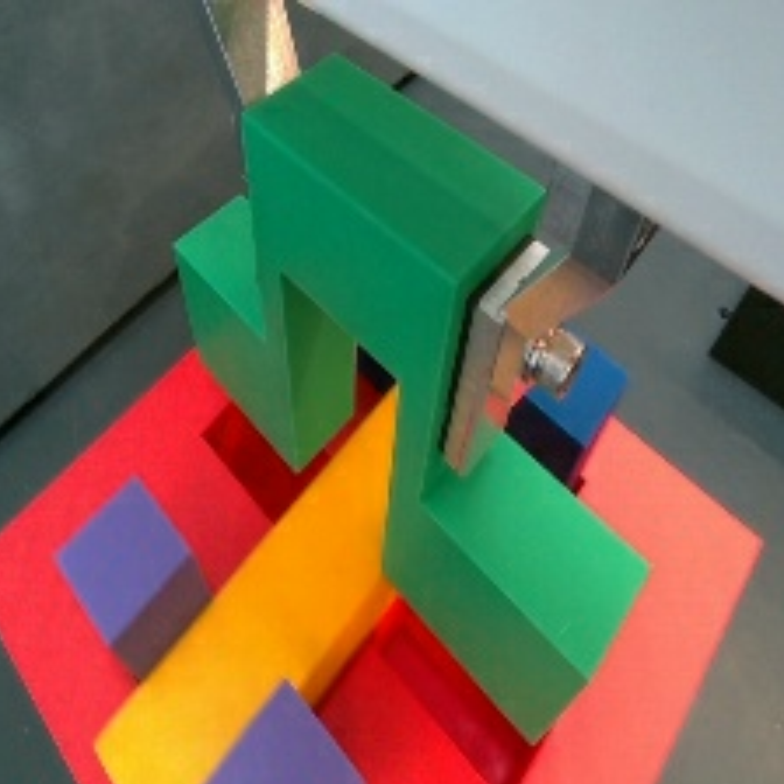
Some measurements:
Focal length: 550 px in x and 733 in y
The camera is 25.4 centimeters above the table.
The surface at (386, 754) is 5.3 centimeters above the table.
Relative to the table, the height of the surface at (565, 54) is 21.9 centimeters.
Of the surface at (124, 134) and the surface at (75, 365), the surface at (75, 365) is lower.
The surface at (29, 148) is 7.1 centimeters above the table.
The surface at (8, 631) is 5.4 centimeters above the table.
